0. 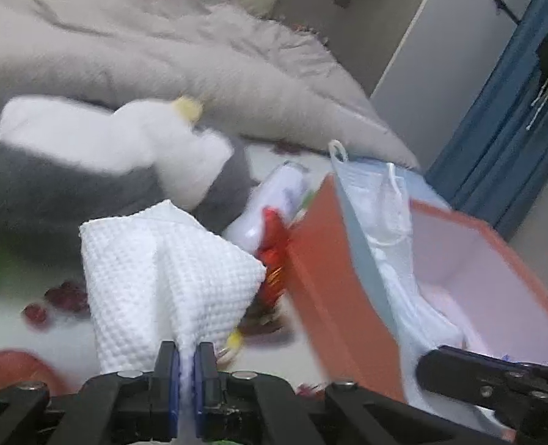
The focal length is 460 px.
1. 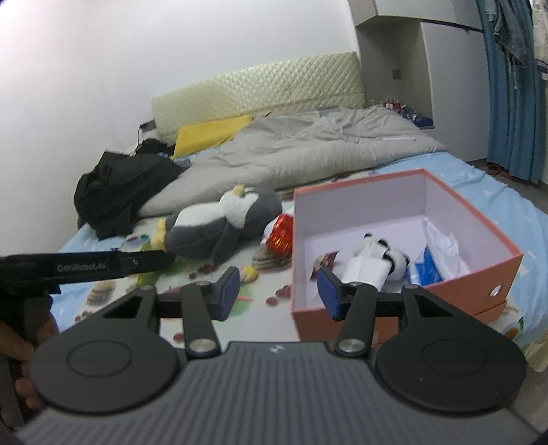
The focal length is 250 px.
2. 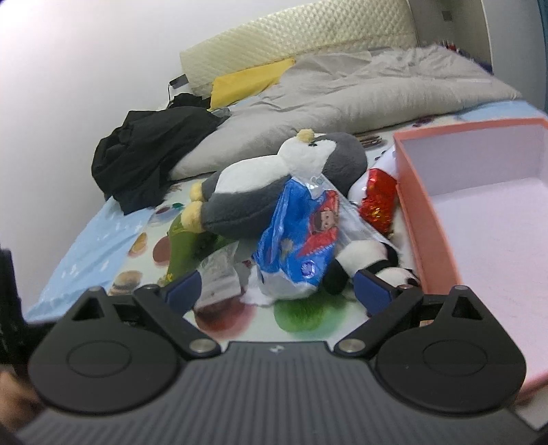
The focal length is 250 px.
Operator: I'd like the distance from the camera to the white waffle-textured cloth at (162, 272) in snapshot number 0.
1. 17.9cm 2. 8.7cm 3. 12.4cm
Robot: 1. 17.9cm
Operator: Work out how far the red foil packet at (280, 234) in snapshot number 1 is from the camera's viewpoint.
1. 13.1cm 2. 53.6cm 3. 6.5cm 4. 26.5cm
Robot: 2. 53.6cm
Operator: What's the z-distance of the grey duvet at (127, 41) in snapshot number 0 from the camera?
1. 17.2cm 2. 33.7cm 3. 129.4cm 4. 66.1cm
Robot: 4. 66.1cm
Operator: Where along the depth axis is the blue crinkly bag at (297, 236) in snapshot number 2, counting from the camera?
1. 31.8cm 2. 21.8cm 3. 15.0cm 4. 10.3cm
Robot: 1. 31.8cm
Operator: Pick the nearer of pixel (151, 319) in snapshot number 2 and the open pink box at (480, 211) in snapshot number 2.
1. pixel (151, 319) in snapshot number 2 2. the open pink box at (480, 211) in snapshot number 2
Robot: 1. pixel (151, 319) in snapshot number 2
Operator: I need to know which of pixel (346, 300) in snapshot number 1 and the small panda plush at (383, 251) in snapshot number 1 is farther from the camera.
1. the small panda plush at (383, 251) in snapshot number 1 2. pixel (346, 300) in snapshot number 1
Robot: 1. the small panda plush at (383, 251) in snapshot number 1
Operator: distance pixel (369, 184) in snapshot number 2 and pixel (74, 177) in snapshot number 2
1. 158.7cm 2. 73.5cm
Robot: 1. 158.7cm
